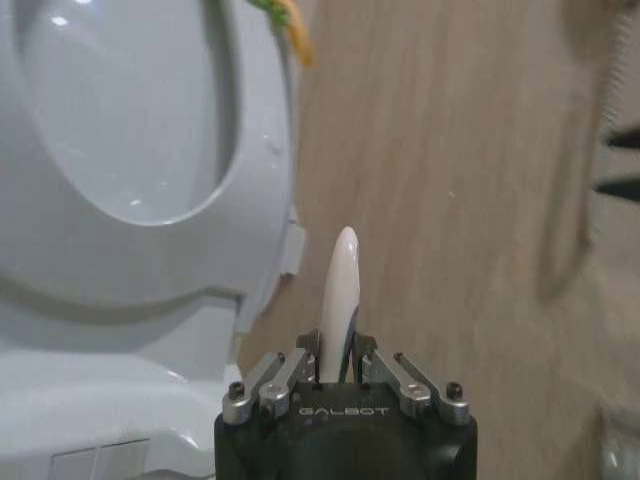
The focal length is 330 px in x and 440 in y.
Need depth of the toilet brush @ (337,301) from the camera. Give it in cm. It's 19.7 centimeters away.
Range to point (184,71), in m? Looks like 0.397 meters.
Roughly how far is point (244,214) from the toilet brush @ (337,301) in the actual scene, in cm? 22.2 centimeters or so.
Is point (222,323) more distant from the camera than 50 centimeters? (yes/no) no
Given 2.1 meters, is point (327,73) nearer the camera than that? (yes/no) yes
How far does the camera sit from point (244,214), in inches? Close to 15.2 inches.
